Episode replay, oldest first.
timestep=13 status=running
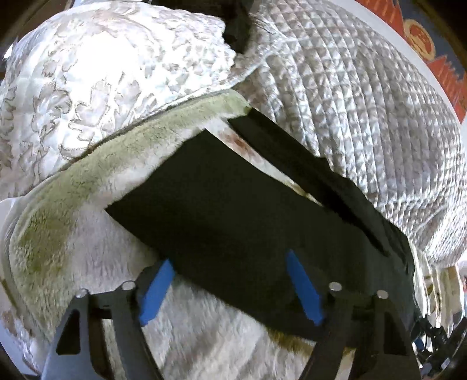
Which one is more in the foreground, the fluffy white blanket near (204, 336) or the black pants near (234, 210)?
fluffy white blanket
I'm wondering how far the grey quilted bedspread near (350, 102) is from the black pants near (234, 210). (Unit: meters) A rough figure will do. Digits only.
0.42
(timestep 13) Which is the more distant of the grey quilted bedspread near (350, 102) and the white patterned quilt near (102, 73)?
grey quilted bedspread
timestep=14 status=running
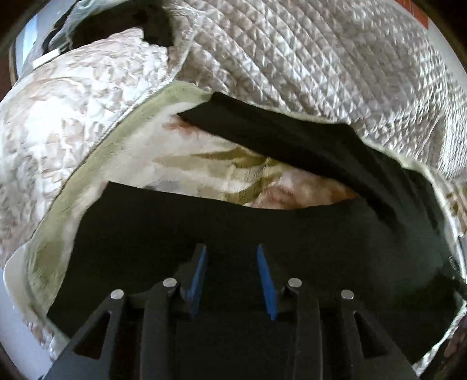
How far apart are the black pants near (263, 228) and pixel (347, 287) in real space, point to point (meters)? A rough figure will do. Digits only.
0.10
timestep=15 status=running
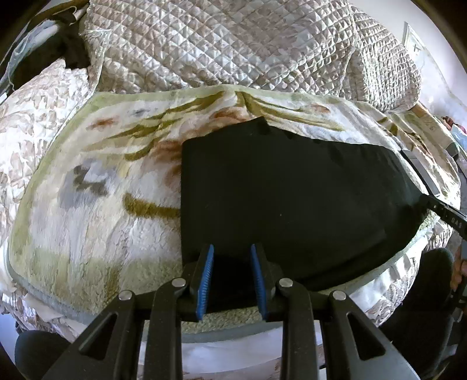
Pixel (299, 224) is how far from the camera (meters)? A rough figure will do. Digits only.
0.14
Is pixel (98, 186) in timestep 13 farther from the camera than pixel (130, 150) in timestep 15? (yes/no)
No.
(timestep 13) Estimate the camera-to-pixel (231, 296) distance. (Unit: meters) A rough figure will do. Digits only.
0.11
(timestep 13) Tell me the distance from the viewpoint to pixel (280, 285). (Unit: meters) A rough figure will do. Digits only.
0.14
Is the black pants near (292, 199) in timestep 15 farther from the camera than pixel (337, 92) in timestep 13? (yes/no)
No.
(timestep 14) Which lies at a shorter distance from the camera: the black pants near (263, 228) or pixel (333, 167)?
black pants near (263, 228)
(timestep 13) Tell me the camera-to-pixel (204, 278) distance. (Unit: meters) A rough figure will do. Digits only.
0.11
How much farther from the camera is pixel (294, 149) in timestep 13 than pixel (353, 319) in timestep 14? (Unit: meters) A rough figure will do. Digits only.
0.25
